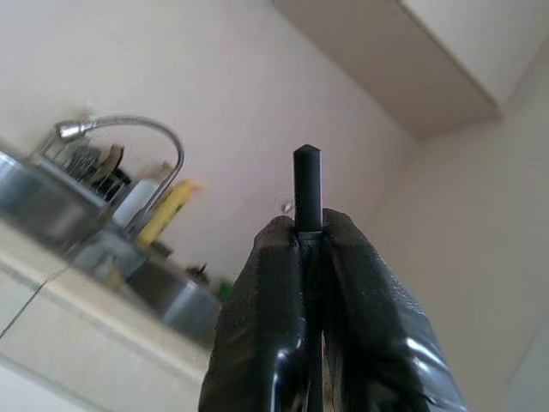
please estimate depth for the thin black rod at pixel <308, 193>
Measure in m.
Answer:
It's about 0.08 m away.
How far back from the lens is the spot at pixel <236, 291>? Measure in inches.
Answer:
The depth is 3 in.
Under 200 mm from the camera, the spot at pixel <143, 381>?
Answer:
No
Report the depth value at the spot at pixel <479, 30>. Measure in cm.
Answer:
Looks like 83 cm.
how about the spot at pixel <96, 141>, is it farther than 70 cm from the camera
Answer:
Yes
